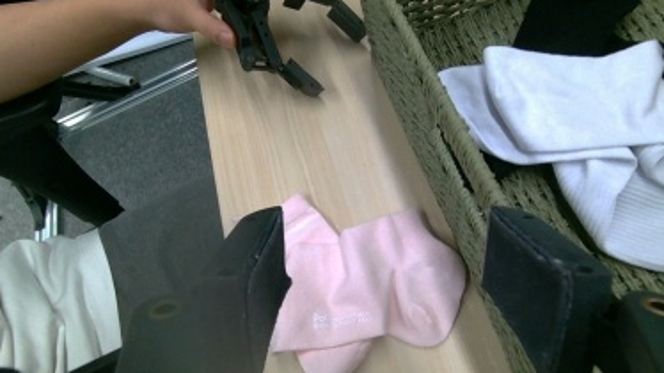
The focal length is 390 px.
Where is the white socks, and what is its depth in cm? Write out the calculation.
Position in the image: (599, 132)
Edges: (562, 189), (663, 69)
Apparent span = sqrt((663 - 562)**2 + (189 - 69)**2) = 157 px
Real span ~ 10.9 cm
Depth = focal length * real span / apparent span = 390 * 10.9 / 157 = 27.1 cm
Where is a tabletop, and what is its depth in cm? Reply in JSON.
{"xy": [315, 148], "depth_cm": 34.0}
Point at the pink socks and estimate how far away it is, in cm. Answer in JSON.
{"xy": [366, 285], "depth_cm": 26.5}
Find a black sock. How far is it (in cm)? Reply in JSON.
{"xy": [569, 25], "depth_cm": 30.8}
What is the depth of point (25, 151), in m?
0.451
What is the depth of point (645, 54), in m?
0.266
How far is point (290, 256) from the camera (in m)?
0.294
